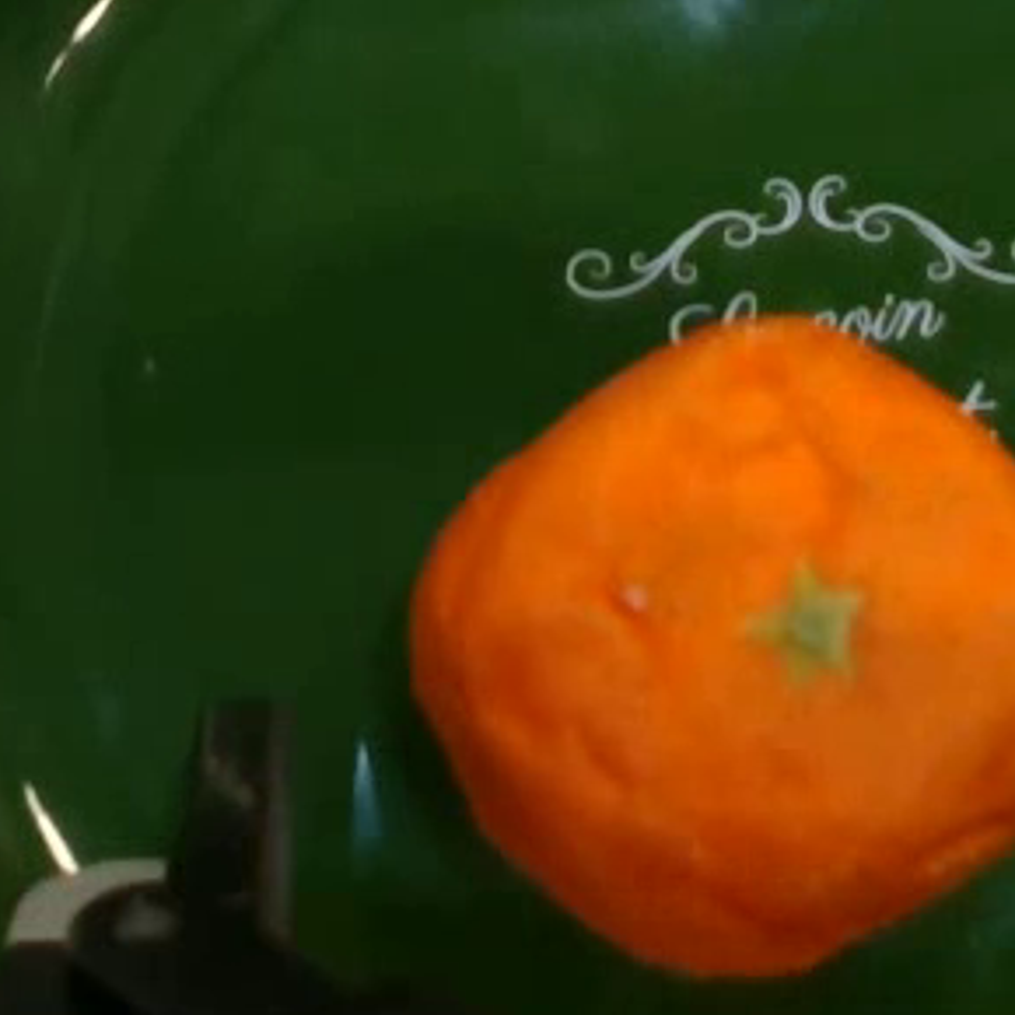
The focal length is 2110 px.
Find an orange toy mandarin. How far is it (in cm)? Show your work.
Pixel: (761, 670)
Edge pixels: (501, 846), (1013, 461)
Size in the image = √((1013 − 501)² + (846 − 461)²) = 641 px
Real size ≈ 6.0 cm
Depth = focal length × real size ÷ size in the image = 2110 × 6.0 ÷ 641 = 19.8 cm
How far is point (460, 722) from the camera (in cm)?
20.0
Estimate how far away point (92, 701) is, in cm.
23.1
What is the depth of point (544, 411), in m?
0.237
